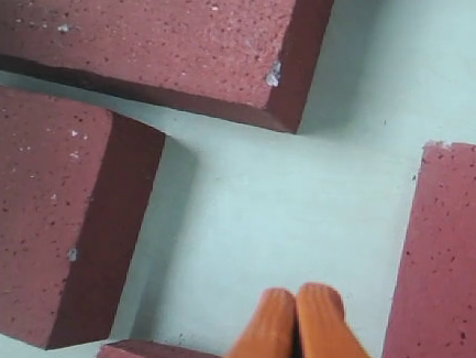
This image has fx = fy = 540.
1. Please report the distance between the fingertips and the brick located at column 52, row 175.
0.202 m.
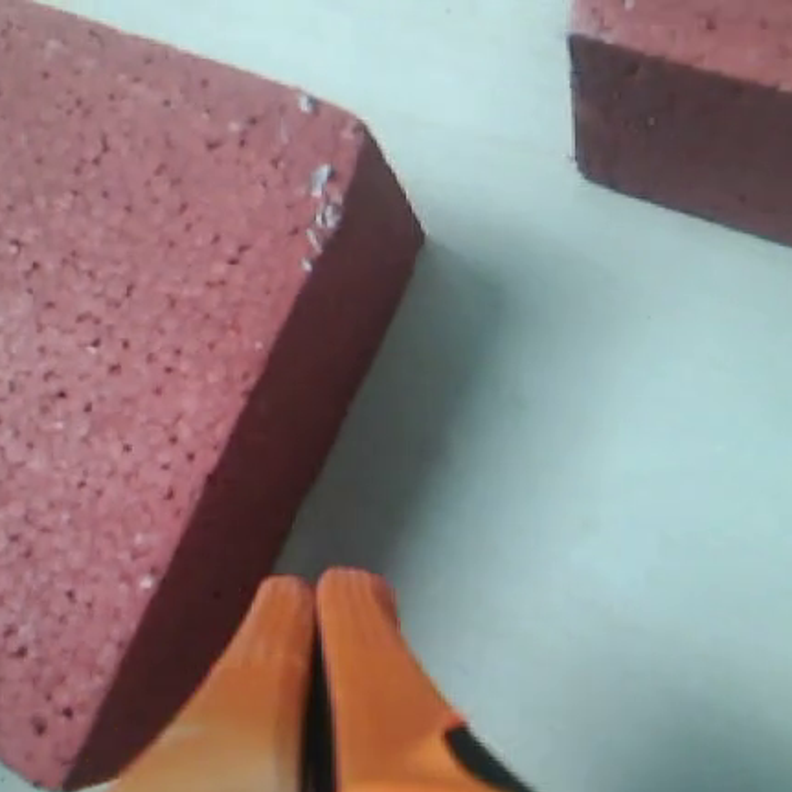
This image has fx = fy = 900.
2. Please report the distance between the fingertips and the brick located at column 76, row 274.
0.074 m.
